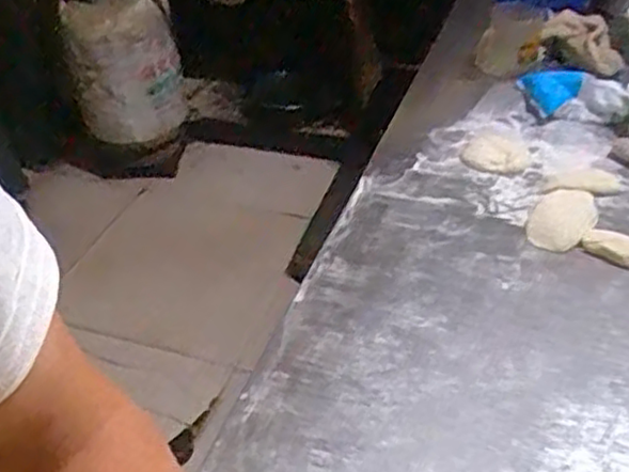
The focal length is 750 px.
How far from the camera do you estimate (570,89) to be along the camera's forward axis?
106.1 centimetres

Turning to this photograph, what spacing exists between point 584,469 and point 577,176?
408 millimetres

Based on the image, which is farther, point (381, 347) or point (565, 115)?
point (565, 115)

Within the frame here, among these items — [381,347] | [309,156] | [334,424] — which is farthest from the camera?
[309,156]

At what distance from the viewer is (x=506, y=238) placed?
2.888ft

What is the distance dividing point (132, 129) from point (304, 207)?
0.611 m

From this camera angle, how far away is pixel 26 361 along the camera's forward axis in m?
0.314

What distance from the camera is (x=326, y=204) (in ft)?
7.642

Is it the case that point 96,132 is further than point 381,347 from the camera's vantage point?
Yes

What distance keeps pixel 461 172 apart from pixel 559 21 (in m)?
0.348

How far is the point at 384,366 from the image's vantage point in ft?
2.455

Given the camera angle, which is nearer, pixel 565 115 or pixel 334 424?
pixel 334 424

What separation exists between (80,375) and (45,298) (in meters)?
0.057

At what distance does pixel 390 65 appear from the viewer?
2053 mm

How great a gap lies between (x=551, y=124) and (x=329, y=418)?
1.810ft

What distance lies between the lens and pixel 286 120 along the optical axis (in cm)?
253.9

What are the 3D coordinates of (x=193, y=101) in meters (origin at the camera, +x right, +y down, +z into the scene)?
(-0.442, -0.491, 2.756)

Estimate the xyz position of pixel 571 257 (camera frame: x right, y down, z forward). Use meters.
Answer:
(0.288, 0.025, 0.845)

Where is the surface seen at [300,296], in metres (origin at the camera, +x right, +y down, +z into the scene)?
(-0.015, 0.067, 0.835)

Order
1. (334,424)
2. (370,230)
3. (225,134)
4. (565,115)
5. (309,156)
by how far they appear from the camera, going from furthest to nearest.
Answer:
(225,134)
(309,156)
(565,115)
(370,230)
(334,424)

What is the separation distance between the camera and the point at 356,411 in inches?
27.83

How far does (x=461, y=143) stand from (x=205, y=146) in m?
1.574

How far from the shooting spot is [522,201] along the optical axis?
0.933m
